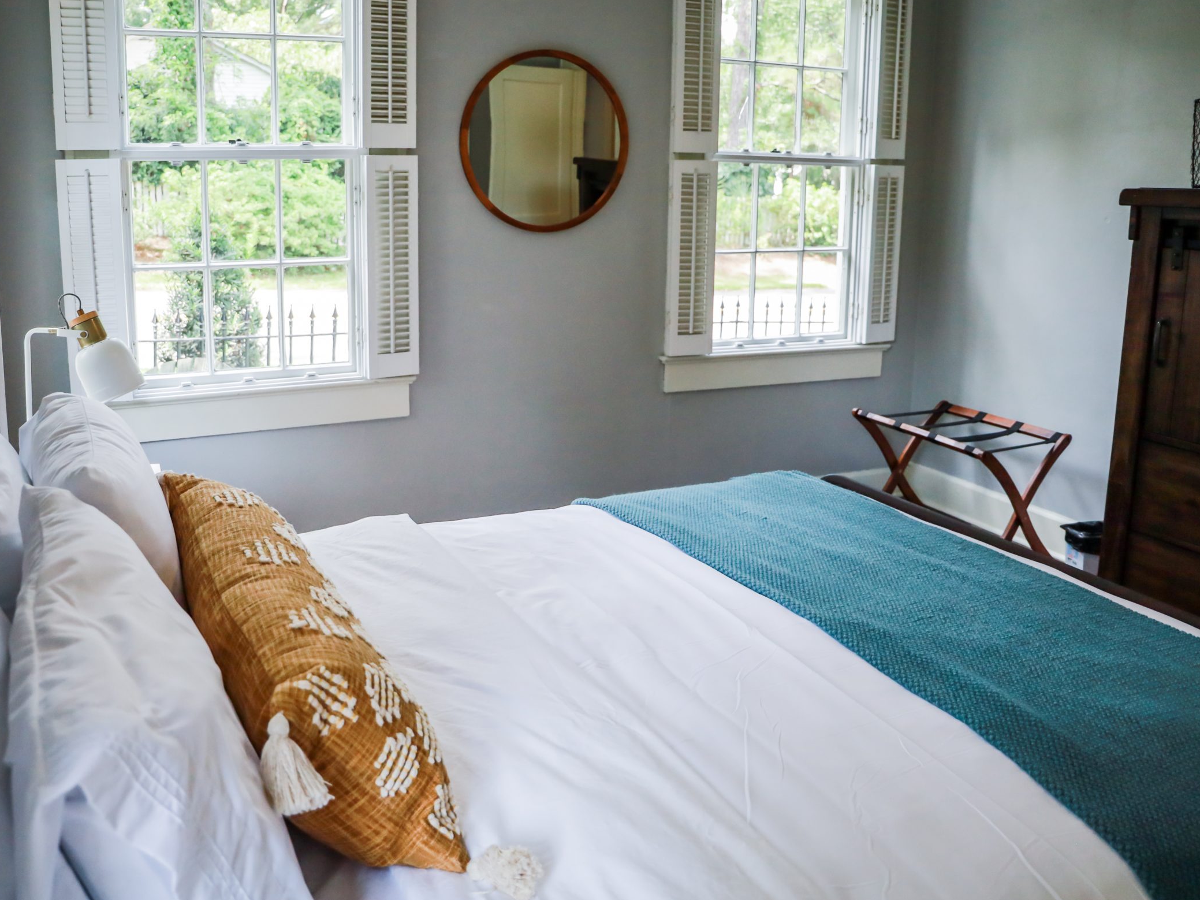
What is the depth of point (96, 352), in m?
2.523
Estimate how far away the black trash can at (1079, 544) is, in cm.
396.3
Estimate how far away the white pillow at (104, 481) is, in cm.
193.6
